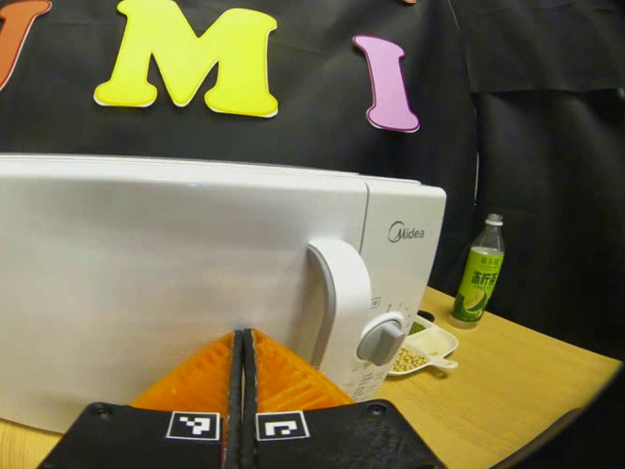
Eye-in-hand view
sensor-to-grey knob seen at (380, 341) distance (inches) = 7.0
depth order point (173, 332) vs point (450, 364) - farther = point (450, 364)
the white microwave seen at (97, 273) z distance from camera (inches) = 3.9
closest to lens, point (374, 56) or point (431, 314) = point (431, 314)
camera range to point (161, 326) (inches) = 4.7
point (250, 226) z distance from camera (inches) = 4.9
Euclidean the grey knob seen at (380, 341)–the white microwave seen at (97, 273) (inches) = 6.4
